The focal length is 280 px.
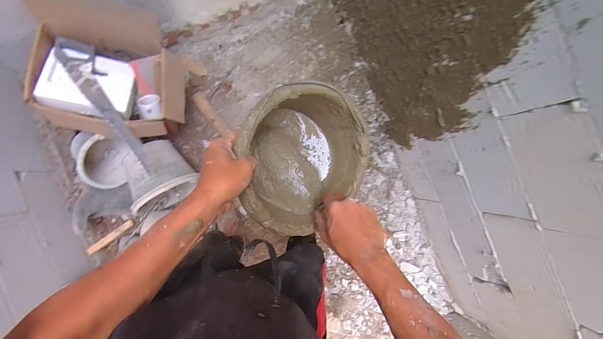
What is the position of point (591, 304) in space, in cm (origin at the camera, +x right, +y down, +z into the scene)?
(70.3, 33.0, 71.1)

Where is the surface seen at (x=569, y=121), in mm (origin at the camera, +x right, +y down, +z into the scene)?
(546, -97, 605)

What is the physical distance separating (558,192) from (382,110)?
74.0 cm

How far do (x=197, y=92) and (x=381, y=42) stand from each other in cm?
81.0

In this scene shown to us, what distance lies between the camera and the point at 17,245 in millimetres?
835

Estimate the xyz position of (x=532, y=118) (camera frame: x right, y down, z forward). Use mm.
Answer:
(533, -118, 683)

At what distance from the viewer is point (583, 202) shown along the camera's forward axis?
0.638 m

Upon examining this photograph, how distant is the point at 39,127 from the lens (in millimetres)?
1087

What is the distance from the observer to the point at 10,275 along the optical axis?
0.788 meters

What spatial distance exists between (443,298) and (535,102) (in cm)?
104.3

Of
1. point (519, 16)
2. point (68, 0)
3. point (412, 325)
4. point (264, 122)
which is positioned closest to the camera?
point (412, 325)

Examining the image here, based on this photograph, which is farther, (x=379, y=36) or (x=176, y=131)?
(x=176, y=131)

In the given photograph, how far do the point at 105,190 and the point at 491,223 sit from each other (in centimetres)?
138.3

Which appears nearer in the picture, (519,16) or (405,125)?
(519,16)

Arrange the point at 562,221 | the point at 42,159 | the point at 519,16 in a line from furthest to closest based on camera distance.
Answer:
the point at 42,159 → the point at 562,221 → the point at 519,16

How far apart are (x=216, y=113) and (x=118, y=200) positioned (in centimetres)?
55.4

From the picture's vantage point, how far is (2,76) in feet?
3.142

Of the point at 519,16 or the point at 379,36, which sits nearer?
the point at 519,16

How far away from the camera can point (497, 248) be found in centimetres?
93.8

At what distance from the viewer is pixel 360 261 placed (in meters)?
0.406

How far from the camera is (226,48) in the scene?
52.31 inches

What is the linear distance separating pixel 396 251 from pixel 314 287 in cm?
84.6

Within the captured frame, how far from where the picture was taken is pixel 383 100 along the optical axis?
1.272 m
